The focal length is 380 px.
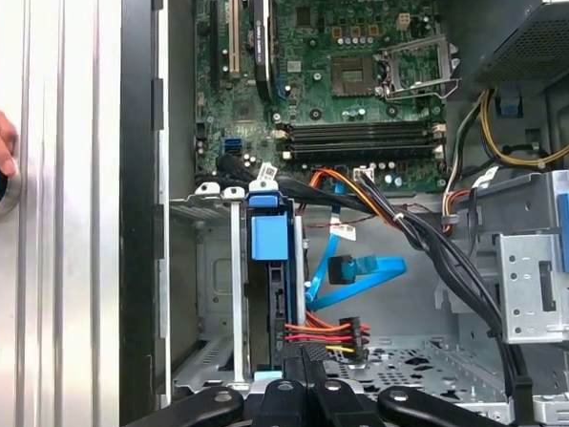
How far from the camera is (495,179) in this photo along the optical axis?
0.29 meters

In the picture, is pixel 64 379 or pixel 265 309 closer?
pixel 265 309

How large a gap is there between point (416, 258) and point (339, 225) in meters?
0.11

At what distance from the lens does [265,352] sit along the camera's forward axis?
0.22 m

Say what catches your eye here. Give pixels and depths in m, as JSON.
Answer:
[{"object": "disk", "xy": [268, 269], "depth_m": 0.230}]

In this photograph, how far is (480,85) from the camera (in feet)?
1.15

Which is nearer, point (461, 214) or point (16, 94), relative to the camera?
point (461, 214)

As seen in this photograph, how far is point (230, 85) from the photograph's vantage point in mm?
378

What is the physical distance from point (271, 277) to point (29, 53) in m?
0.40

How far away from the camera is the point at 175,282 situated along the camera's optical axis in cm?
30.1

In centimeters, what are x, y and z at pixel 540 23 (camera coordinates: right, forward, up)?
(17.3, 25.7, 12.8)

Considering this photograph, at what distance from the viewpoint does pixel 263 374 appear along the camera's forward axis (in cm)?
21.6

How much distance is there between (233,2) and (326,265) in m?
0.28

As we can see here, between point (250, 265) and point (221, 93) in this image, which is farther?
point (221, 93)

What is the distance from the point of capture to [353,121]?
0.38m

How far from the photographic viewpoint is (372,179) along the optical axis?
34.5 cm

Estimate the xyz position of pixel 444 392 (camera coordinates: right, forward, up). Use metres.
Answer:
(0.107, 0.252, -0.119)

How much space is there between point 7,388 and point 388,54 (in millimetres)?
512
